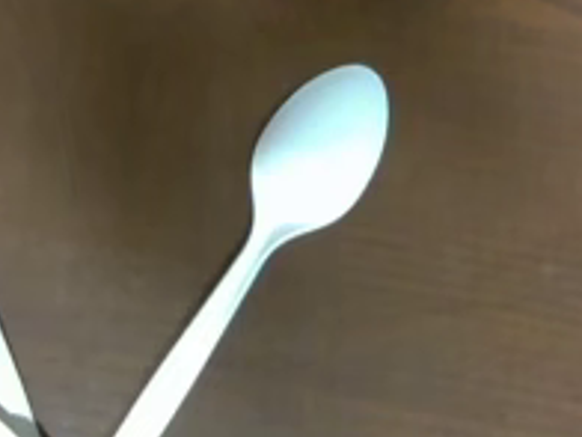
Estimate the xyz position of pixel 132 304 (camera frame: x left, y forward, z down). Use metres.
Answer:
(0.050, 0.302, 0.027)

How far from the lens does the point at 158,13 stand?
0.315 meters

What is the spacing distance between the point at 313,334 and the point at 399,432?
41 mm

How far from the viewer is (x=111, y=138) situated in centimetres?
30.8

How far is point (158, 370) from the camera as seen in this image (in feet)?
0.987

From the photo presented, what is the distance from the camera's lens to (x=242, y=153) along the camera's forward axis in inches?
12.32

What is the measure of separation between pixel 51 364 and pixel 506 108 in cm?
17.0

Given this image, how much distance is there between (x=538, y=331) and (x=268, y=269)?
91 millimetres

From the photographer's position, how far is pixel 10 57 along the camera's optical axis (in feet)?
1.005

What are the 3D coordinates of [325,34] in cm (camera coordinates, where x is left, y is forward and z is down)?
(-1.1, 32.1, -6.1)

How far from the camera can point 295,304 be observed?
30.9 centimetres

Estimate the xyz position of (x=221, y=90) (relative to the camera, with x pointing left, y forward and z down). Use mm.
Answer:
(23, 314, -42)

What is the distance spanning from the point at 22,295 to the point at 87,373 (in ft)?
0.103

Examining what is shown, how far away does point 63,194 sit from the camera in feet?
0.996

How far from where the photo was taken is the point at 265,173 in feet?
1.018

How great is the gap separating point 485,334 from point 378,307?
0.036m

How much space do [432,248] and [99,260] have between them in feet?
0.351

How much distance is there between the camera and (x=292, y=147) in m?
0.312
